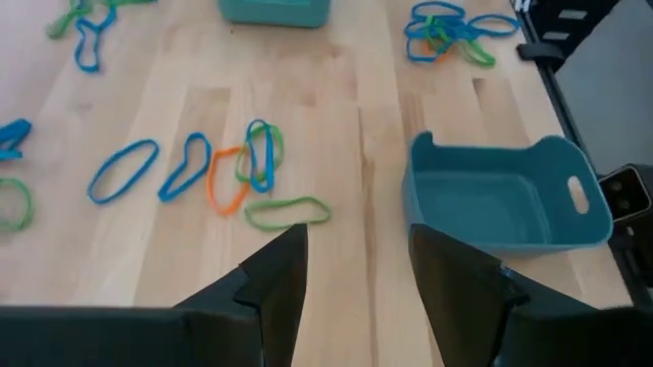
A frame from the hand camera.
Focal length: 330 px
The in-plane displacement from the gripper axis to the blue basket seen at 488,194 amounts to 14.4 centimeters to the right and 6.1 centimeters down.
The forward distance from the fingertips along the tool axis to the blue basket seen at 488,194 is 20.4 centimeters.
